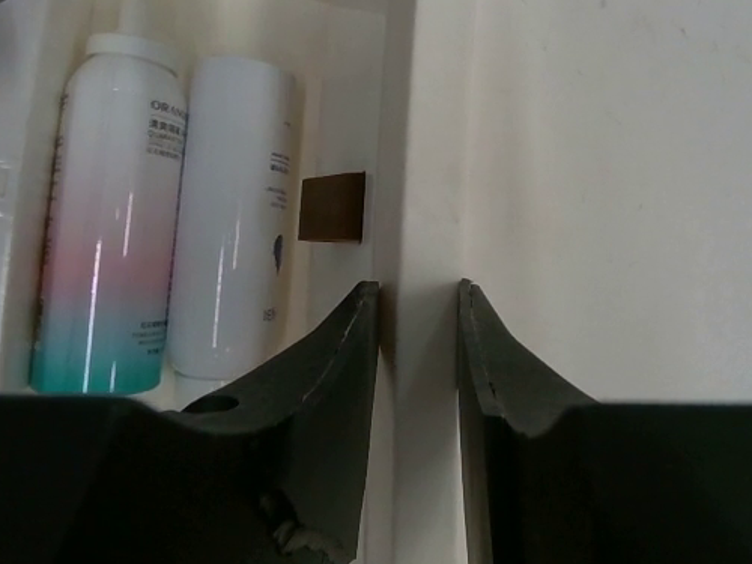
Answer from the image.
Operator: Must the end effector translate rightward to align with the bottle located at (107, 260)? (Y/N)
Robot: N
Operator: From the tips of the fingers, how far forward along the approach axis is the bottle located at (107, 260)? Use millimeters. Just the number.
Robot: 46
